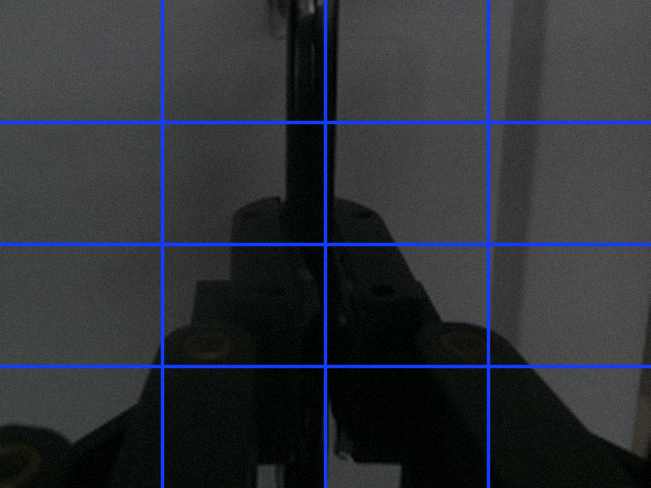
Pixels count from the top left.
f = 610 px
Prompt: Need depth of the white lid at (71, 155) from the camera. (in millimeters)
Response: Looks like 175 mm.

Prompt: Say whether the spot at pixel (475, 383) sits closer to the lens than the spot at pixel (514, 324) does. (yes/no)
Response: yes

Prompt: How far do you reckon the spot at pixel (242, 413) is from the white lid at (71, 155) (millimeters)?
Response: About 139 mm, straight-line.

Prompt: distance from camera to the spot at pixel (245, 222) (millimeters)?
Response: Approximately 106 mm.

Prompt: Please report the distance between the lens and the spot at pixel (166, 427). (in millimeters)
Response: 59 mm or so.

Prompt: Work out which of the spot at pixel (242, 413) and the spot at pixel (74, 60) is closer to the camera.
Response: The spot at pixel (242, 413), by the look of it.

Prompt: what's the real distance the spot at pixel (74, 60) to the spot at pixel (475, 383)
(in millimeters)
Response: I'd say 149 mm.

